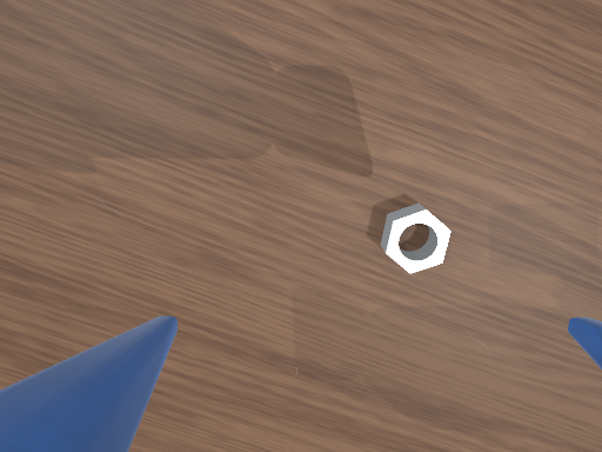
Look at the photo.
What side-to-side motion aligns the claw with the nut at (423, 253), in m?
0.036 right
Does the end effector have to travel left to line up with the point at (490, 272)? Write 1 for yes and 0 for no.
0
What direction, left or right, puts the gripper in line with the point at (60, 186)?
left
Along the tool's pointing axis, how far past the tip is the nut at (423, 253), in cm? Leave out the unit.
8.5
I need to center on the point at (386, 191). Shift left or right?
right
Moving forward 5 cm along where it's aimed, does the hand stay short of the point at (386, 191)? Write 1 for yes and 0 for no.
1
